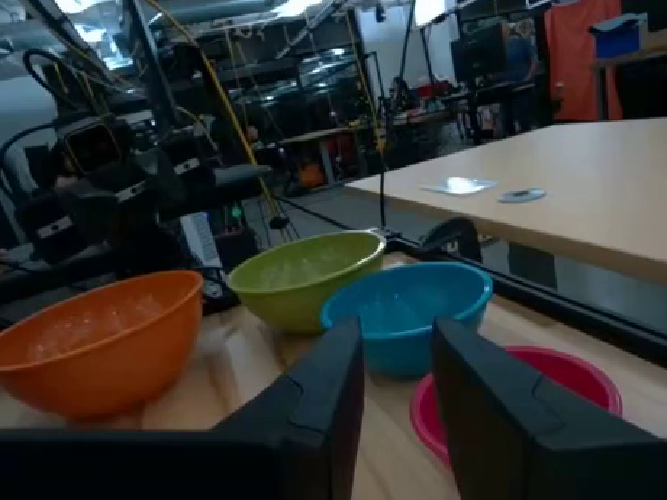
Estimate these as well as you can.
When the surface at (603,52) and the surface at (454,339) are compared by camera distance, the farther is the surface at (603,52).
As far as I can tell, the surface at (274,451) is 3.5 centimetres from the camera.
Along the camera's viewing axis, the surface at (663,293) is 44.2 centimetres out.
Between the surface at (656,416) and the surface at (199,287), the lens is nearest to the surface at (656,416).
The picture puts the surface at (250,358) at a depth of 52.0 centimetres.
